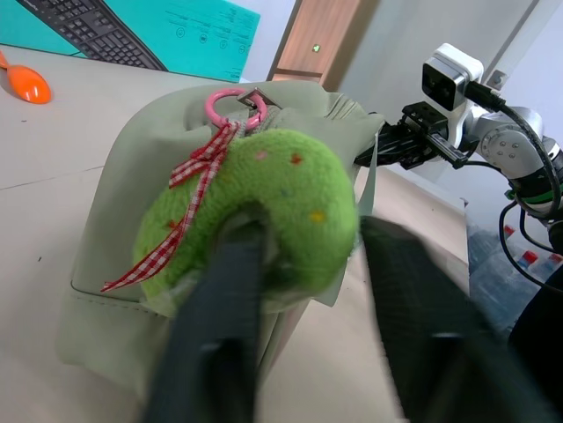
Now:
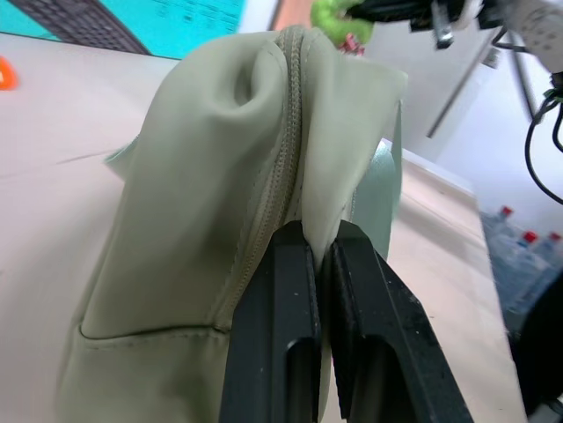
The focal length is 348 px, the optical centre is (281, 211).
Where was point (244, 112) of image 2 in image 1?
moved
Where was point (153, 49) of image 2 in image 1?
[170, 66]
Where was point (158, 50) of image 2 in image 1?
[174, 67]
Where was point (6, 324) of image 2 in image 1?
[44, 295]
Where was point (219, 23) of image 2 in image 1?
[232, 43]
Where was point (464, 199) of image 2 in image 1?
[455, 216]
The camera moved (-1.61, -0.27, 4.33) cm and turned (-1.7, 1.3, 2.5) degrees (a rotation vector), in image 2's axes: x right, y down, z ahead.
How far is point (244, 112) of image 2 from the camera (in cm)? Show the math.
Same point in image 1: it moved, so can't triangulate
Depth by eye ≈ 8.7 cm
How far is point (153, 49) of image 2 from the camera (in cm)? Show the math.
Same point in image 1: (170, 66)
Lens distortion: small
Without the rotation = (170, 66) rotated by (1.7, -1.3, -2.5) degrees = (153, 58)
Disparity in y = 58 - 49 = 9 px, too small to triangulate
Depth by eye ≈ 64.4 cm
